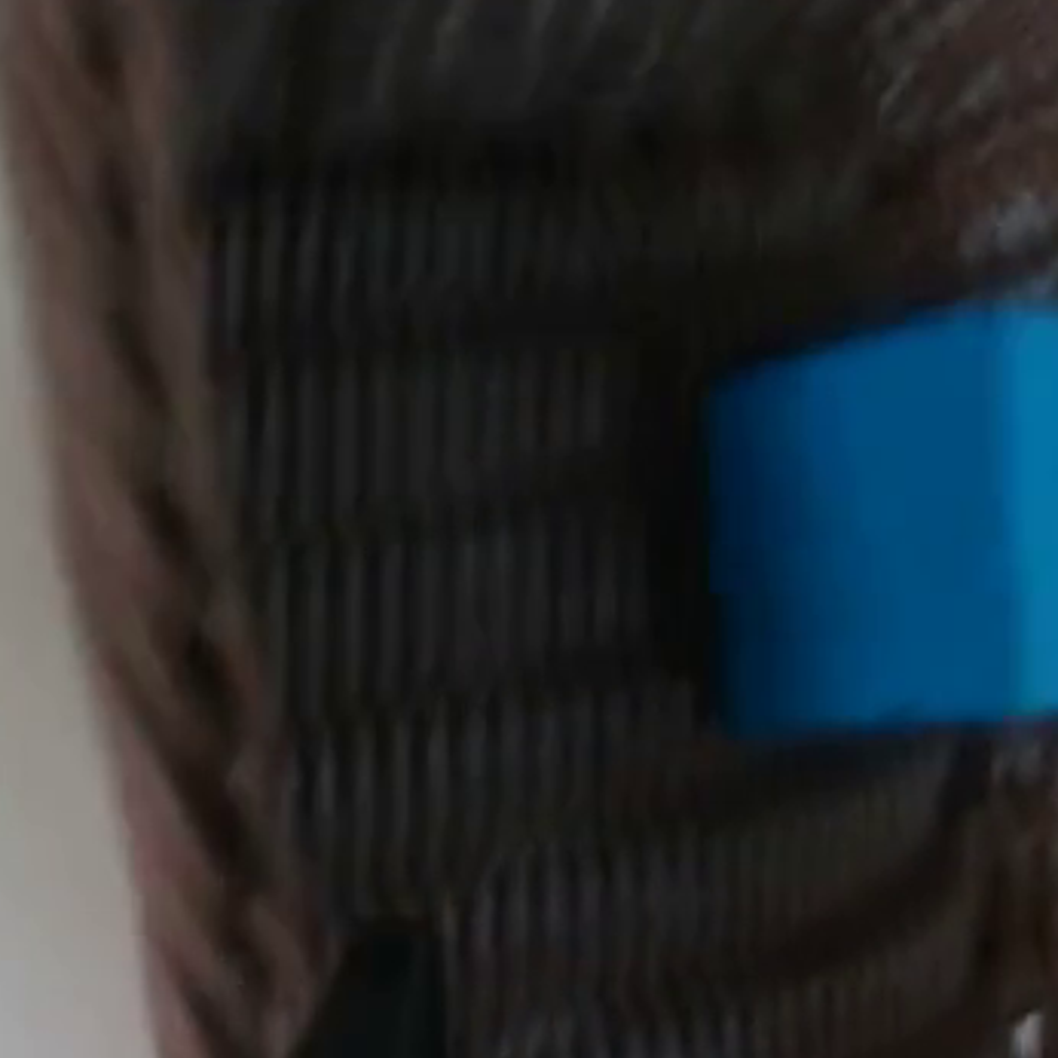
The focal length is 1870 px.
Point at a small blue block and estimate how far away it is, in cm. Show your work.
Position in the image: (976, 512)
Edges: (962, 311), (989, 720)
Size in pixels = sqrt((989 - 962)^2 + (720 - 311)^2) = 410 px
Physical size: about 5.1 cm
Distance from the camera = focal length * physical size / size in pixels = 1870 * 5.1 / 410 = 23.3 cm
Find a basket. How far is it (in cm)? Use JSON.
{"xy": [454, 105], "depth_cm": 25.7}
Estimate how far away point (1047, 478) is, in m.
0.234
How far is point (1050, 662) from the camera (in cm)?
23.2
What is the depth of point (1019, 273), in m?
0.289
